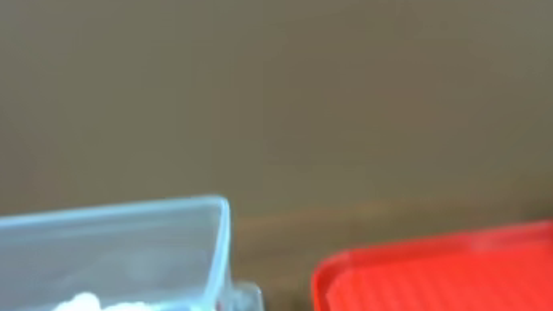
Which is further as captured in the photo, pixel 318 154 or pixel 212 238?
pixel 318 154

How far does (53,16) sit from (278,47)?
0.740 feet

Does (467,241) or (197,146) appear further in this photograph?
(197,146)

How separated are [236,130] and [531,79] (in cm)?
35.7

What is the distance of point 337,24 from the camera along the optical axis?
0.57 metres

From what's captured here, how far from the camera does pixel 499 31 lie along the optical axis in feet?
1.88

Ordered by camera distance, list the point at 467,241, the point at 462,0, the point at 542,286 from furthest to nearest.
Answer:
the point at 462,0, the point at 467,241, the point at 542,286

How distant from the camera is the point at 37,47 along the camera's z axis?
0.58 meters

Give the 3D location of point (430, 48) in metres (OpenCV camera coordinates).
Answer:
(0.177, -0.123, 0.581)

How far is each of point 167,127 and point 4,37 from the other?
17.8cm

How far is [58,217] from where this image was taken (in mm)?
460

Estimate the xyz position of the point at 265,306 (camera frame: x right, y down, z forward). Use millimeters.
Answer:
(-9, 136, 471)

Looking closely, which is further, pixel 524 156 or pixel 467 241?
pixel 524 156

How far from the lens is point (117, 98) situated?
0.60m

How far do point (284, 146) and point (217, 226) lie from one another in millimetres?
189

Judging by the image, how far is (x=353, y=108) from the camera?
60.5 centimetres

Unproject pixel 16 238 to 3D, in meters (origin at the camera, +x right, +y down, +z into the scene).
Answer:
(-0.208, 0.068, 0.463)

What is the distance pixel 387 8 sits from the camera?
1.859 feet

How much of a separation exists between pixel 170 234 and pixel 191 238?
0.02 m

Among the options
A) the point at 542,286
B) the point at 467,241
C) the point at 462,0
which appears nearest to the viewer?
the point at 542,286

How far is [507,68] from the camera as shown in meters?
0.59

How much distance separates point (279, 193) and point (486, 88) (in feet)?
0.92

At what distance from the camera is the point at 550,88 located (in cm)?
59.3
